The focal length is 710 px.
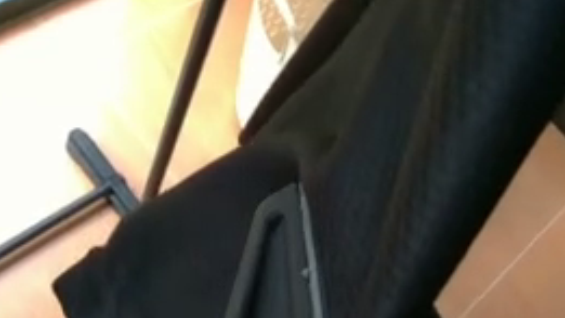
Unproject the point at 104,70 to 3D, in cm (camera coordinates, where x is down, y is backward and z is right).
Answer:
(-16.7, -135.9, -34.1)

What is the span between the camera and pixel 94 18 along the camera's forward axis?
1.411 meters

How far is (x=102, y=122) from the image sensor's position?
1302mm

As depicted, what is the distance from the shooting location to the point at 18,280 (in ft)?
3.640

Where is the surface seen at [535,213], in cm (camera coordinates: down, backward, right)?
(12.0, -153.9, 54.9)

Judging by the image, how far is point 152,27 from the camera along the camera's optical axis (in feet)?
4.739

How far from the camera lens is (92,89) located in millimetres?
1328

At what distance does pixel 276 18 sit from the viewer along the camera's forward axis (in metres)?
1.065

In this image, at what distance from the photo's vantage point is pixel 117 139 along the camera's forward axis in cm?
129.4

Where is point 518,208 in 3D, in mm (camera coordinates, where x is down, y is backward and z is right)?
(110, -1527, 507)

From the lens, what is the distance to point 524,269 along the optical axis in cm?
145.6

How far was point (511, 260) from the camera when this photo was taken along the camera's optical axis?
1457 mm
